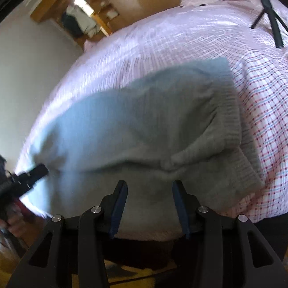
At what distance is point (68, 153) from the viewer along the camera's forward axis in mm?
221

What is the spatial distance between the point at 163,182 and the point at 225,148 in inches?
2.63

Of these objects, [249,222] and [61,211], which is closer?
[249,222]

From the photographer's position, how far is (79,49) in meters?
2.570

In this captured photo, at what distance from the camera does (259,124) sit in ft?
0.298

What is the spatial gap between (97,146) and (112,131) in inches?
1.24

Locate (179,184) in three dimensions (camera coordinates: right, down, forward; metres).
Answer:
(0.028, 0.032, 0.101)

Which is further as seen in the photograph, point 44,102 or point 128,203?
point 44,102

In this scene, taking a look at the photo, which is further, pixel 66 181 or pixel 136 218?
pixel 66 181

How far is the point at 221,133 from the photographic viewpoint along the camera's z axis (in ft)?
0.342

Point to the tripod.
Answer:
(274, 24)

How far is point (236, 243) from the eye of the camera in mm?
44

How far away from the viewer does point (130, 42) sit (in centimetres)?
37.2

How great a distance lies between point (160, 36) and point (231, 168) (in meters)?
0.361

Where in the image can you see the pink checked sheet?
(283, 110)

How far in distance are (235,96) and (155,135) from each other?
9.3 centimetres

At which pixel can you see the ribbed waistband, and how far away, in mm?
(230, 124), 101 mm

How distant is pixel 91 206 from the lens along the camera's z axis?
0.531ft

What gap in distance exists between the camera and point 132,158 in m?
0.148

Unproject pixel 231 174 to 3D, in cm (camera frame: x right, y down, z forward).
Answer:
(7.4, 2.5, 9.6)
